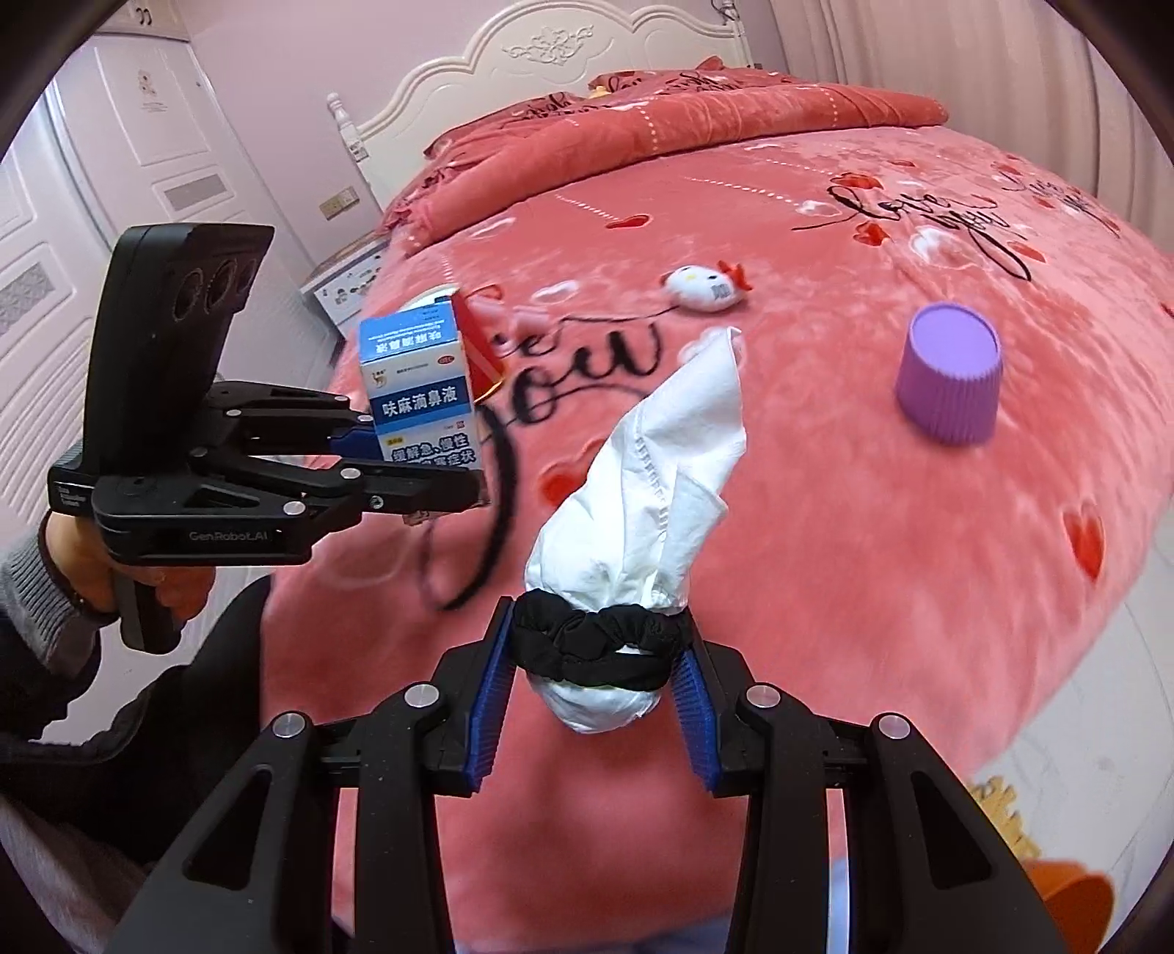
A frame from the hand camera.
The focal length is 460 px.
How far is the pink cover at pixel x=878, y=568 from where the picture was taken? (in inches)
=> I'd say 6.5 inches.
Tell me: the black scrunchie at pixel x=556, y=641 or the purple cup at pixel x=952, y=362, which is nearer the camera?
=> The black scrunchie is closer.
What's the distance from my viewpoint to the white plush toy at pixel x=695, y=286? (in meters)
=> Estimated at 0.293 meters.
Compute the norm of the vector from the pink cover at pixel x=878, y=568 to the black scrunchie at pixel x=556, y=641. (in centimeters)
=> That's roughly 15.0 centimeters.
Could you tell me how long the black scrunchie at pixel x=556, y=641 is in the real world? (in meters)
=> Somewhere around 0.040 meters.
